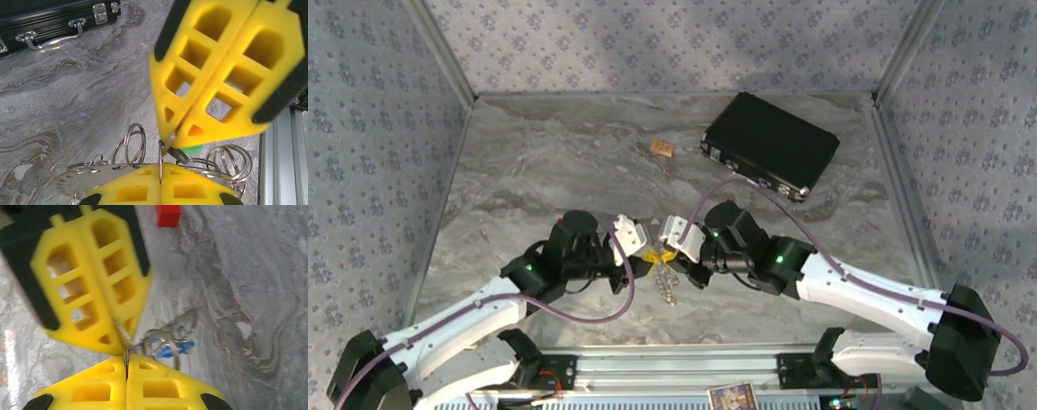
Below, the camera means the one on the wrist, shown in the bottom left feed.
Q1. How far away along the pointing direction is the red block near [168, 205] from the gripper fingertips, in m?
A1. 0.28

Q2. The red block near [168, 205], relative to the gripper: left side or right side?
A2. right

